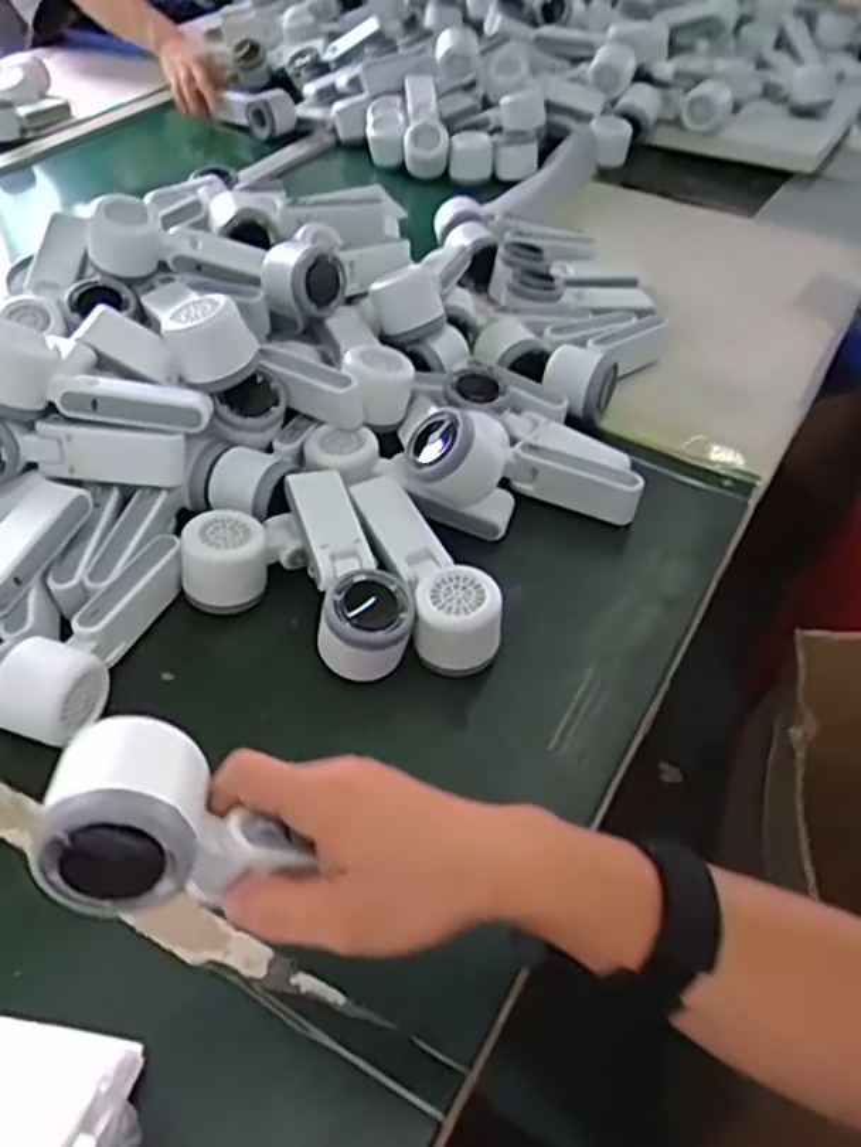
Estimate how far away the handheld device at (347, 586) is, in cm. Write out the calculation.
Endpoints: (332, 471), (374, 682)
Physical size ≈ 15.1 cm
Size in pixels = √((374 − 332)² + (682 − 471)²) = 215 px
Focal length ≈ 880 px
Depth = focal length × physical size ÷ size in pixels = 880 × 15.1 ÷ 215 = 61.8 cm
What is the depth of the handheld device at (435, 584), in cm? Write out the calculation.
Endpoints: (389, 476), (474, 674)
Physical size ≈ 15.2 cm
Size in pixels = √((474 − 389)² + (674 − 476)²) = 215 px
Depth = focal length × physical size ÷ size in pixels = 880 × 15.2 ÷ 215 = 62.2 cm
